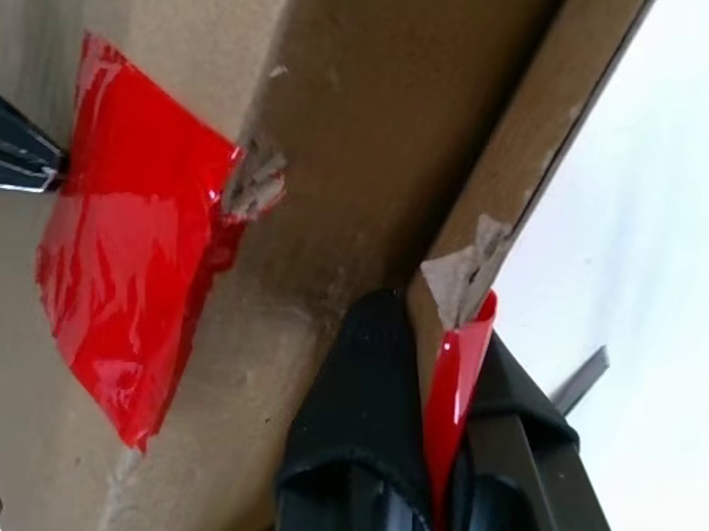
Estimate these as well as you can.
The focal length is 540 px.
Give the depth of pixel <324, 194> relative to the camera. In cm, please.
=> 7.2
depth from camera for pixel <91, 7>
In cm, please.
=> 8.9
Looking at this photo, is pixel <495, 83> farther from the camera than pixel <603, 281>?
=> nope
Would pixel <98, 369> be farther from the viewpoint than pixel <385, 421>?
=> yep
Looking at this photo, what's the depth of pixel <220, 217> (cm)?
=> 6.4
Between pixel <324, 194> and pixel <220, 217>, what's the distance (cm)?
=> 1.5
